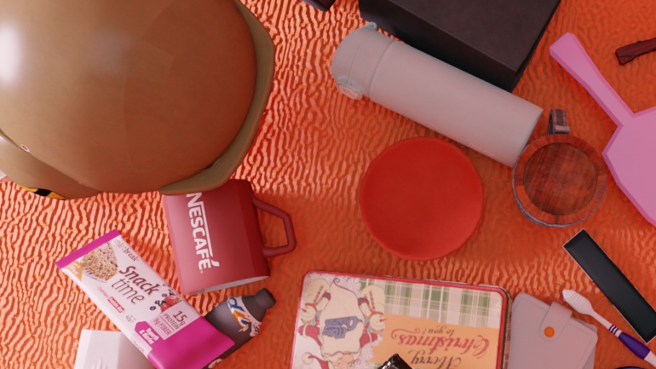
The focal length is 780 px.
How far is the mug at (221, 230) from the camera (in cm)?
76.4
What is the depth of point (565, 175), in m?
0.689
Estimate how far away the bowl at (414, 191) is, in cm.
77.3
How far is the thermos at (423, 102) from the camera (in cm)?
76.8
